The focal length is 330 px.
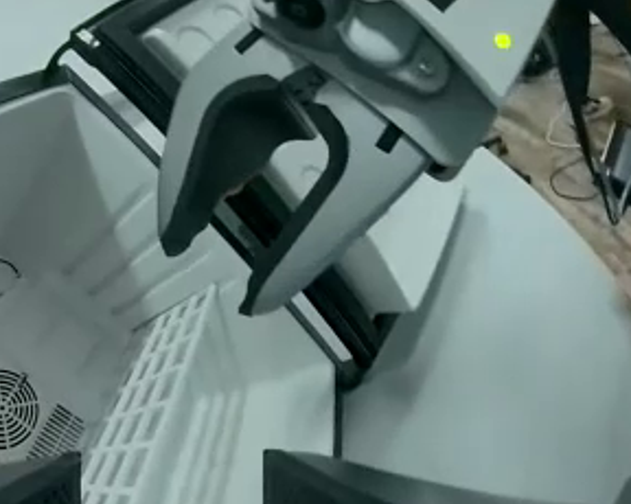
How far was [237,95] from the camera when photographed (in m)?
0.135

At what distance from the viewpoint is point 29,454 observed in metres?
0.202

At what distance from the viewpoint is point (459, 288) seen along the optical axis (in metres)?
0.478

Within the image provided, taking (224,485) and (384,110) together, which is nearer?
(384,110)

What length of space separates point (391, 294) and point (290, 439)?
19.2 centimetres

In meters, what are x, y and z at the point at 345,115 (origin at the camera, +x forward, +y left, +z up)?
(0.129, -0.013, 0.051)

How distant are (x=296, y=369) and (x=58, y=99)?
0.387 m

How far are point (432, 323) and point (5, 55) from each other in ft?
4.200

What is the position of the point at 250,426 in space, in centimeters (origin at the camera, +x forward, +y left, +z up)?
(37.7, 6.8, -21.5)

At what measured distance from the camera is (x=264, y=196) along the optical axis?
29.8cm

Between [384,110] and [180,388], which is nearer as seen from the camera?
[384,110]

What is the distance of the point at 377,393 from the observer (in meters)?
0.410

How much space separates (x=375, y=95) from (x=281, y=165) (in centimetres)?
20.1

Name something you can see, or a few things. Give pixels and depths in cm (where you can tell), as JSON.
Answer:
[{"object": "round fan vent", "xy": [1, 410], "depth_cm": 19.2}, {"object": "shelf", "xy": [163, 454]}]

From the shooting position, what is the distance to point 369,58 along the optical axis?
0.363ft

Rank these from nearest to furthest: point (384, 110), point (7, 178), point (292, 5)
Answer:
point (292, 5)
point (384, 110)
point (7, 178)

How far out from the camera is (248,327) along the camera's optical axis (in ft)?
1.214

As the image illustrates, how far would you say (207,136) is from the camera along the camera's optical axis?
13.9 centimetres
